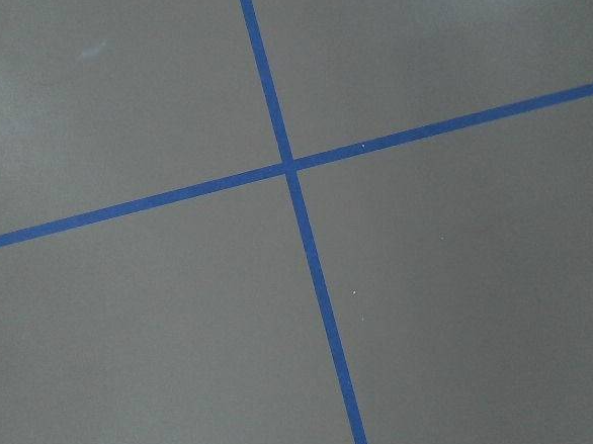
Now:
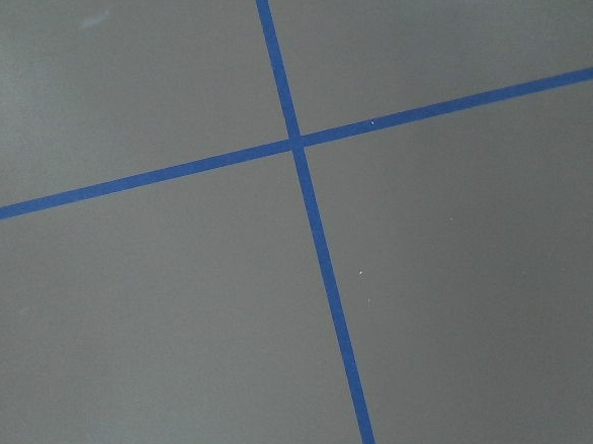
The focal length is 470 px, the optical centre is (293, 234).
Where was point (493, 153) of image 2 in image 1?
[482, 172]
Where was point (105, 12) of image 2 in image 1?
[102, 43]
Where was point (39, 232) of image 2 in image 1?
[40, 257]
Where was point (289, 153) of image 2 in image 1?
[283, 176]
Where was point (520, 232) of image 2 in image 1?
[510, 249]
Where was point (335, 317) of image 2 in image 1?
[330, 336]
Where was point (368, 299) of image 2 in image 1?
[363, 318]
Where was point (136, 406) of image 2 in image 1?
[136, 427]
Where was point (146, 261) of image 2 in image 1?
[144, 284]
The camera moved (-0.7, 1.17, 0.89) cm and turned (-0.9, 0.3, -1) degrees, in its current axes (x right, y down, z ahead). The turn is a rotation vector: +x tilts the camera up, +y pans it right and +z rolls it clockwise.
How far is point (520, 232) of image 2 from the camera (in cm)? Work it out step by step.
In image 1: (510, 249)
Lens distortion: small
Corrected for the turn = (510, 249) rotated by (0.9, -0.3, 1) degrees = (507, 245)
Parallax in x = 507 - 520 = -13 px
Pixels from centre = 507 - 293 = 214 px
Depth = (focal length · move right - pixels from centre · move ahead) / parallax = (470 · (-0.7) - 214 · 0.89) / (-13) = (-329 - 190.46) / (-13) = -519.46 / (-13) = 40.0 cm
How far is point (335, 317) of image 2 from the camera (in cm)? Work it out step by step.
In image 1: (330, 336)
Lens distortion: small
Corrected for the turn = (330, 336) rotated by (0.9, -0.3, 1) degrees = (326, 329)
Parallax in y = 329 - 317 = 12 px
Pixels from centre = 329 - 234 = 95 px
Depth = (focal length · move down - pixels from centre · move ahead) / parallax = (470 · 1.17 - 95 · 0.89) / 12 = (549.9 - 84.55) / 12 = 465.35 / 12 = 38.8 cm
